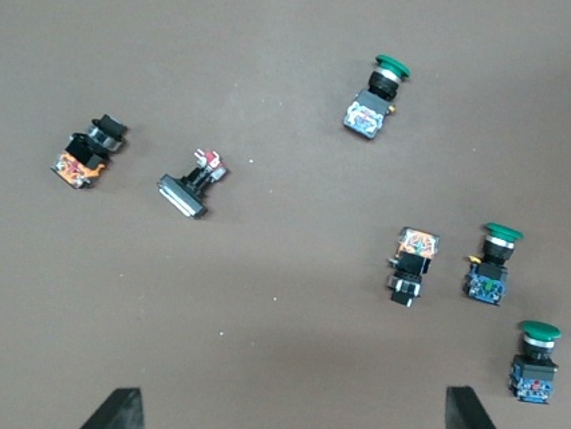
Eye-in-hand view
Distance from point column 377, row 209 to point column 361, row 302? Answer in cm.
Best guess: 9.8 centimeters.
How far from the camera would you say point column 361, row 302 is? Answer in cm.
It's about 53.6 centimeters away.
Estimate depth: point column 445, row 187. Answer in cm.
It's roughly 52.3 centimeters from the lens.
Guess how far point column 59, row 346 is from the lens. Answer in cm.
56.7 centimeters.
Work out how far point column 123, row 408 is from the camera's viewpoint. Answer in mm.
The camera is 141 millimeters from point column 123, row 408.
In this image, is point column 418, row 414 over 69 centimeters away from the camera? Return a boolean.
false
